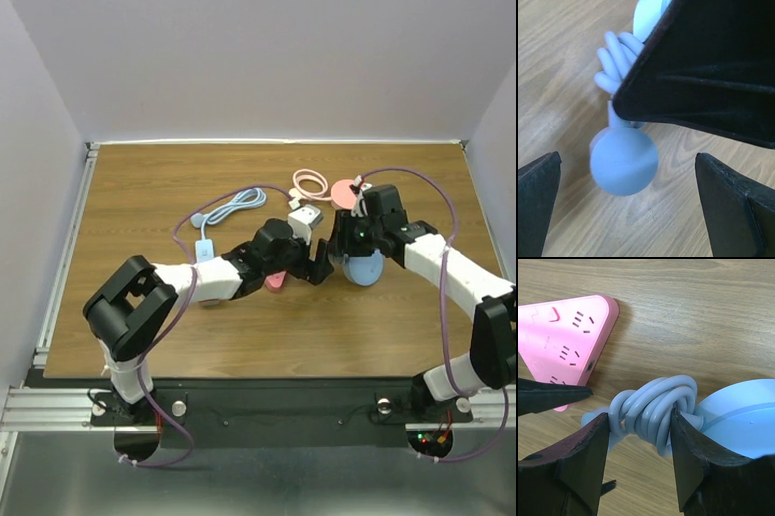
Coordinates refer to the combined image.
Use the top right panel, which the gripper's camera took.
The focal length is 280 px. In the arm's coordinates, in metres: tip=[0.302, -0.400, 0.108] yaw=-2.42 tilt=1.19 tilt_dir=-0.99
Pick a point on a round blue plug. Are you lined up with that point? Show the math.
Round blue plug: at (624, 163)
Where the gripper would land if lowered straight down: (627, 157)
Offset right in the image ≈ -0.003 m
Offset up in the image ≈ -0.004 m
Image right, in the arm's axes = (cos(yaw), sin(yaw)) = (cos(-2.42), sin(-2.42)) = (-0.751, -0.661)
Image up, in the arm's axes = (-sin(yaw), cos(yaw)) = (0.661, -0.751)
Move = offset right × image right + offset up × image up = -0.003 × (-0.751, -0.661) + (-0.004) × (0.661, -0.751) = (0.000, 0.005) m
Goal = tip + move = (0.302, -0.400) + (0.000, 0.005) = (0.302, -0.395) m
Length of the move = √(0.000² + 0.005²) = 0.005 m
Lined up (within 0.02 m)? 0.005 < 0.02, so yes
